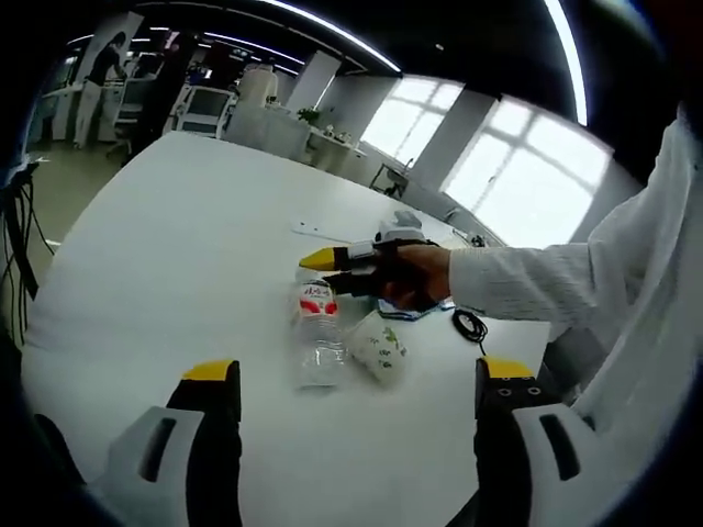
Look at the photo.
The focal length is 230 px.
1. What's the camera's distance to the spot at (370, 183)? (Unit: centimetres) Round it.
339 centimetres.
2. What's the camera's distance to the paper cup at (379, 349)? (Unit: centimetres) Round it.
26 centimetres.
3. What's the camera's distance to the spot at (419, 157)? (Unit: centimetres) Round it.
315 centimetres.
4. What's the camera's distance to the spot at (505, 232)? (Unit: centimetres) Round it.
221 centimetres.
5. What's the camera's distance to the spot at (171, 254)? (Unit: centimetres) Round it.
25 centimetres.
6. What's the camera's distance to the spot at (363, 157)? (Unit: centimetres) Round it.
335 centimetres.
